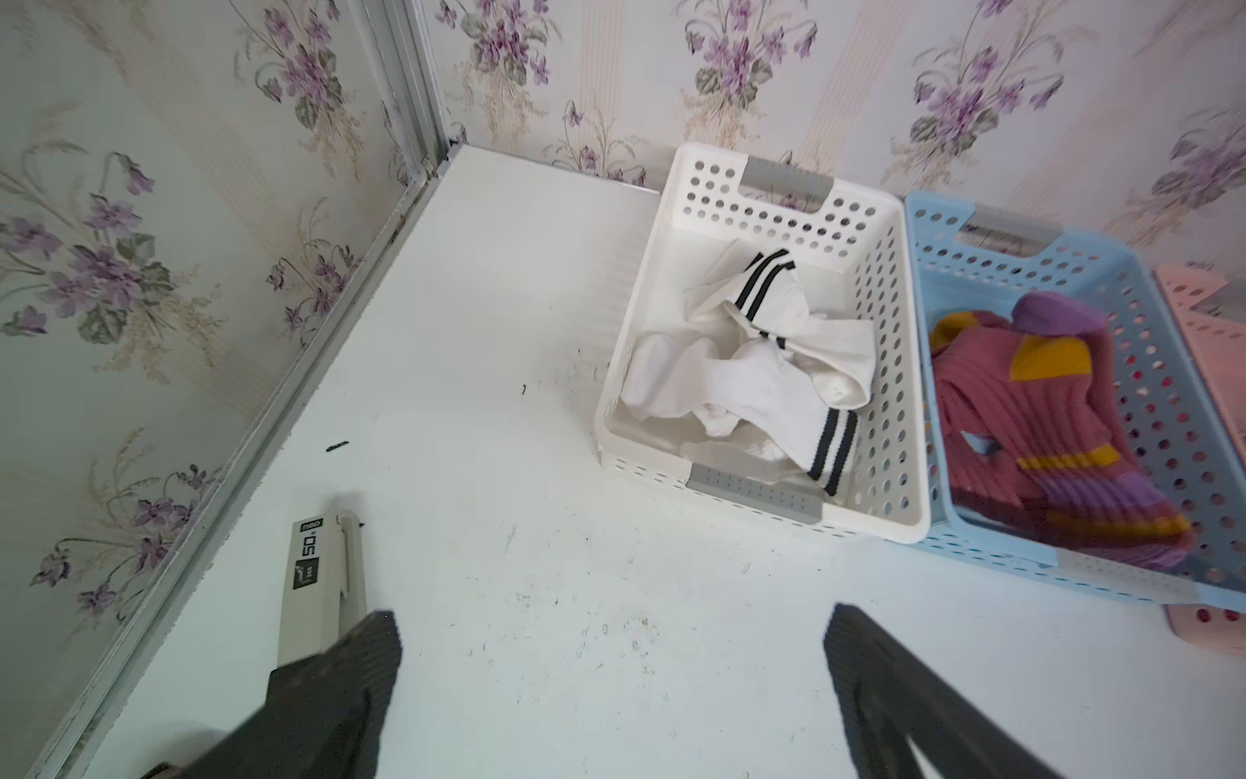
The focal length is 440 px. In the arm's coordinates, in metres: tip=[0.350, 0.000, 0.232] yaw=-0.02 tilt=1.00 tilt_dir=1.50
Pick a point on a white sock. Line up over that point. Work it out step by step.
White sock: pixel (677, 380)
Spot straight below the gripper: (591, 647)
Offset right in the picture ~ 0.064 m
Offset up in the picture ~ 0.174 m
Picture right, in the arm's axes = (cos(yaw), sin(yaw)) = (cos(-0.02), sin(-0.02)) = (1.000, -0.020)
Picture up, in the arm's axes = (-sin(yaw), cos(yaw)) = (0.020, 1.000)
Move = offset right * picture right + offset up * picture up = 0.064 * (1.000, -0.020) + 0.174 * (0.020, 1.000) = (0.067, 0.173) m
Goal = tip + move = (0.350, 0.000) + (0.067, 0.173) = (0.417, 0.173) m
Length of the move = sqrt(0.067**2 + 0.173**2) = 0.186 m
Already lined up (within 0.02 m)? 0.186 >= 0.02, so no
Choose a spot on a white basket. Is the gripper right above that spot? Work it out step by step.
White basket: pixel (845, 245)
Spot straight below the gripper: (591, 647)
Offset right in the picture ~ 0.244 m
Offset up in the picture ~ 0.323 m
Picture right, in the arm's axes = (cos(yaw), sin(yaw)) = (cos(-0.02), sin(-0.02)) = (1.000, -0.020)
Picture up, in the arm's axes = (-sin(yaw), cos(yaw)) = (0.020, 1.000)
Move = offset right * picture right + offset up * picture up = 0.244 * (1.000, -0.020) + 0.323 * (0.020, 1.000) = (0.250, 0.318) m
Goal = tip + move = (0.350, 0.000) + (0.250, 0.318) = (0.600, 0.318) m
Length of the move = sqrt(0.250**2 + 0.318**2) = 0.405 m
Lined up (within 0.02 m)? 0.405 >= 0.02, so no
